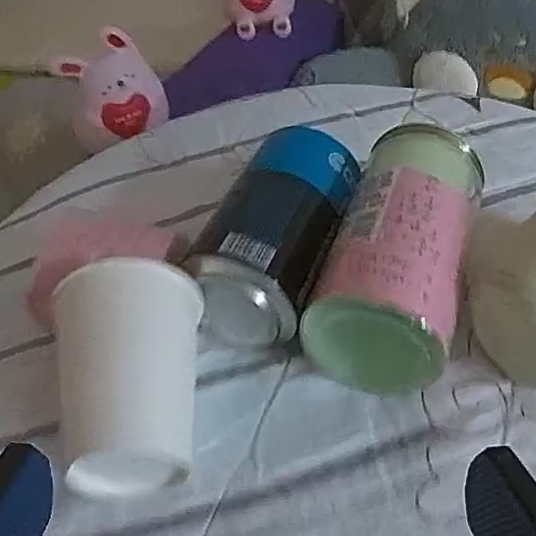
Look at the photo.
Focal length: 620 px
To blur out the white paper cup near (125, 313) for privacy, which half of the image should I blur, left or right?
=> left
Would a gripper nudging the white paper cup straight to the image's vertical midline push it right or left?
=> right
